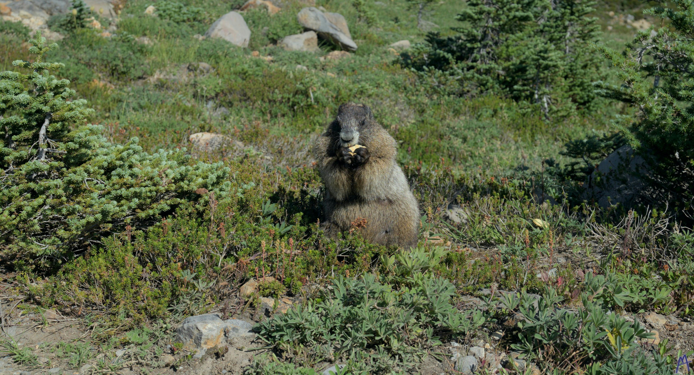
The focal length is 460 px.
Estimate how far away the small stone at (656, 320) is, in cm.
407.4
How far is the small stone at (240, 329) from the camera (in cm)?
381.6
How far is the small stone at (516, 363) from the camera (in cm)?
349.8
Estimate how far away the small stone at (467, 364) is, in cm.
352.9
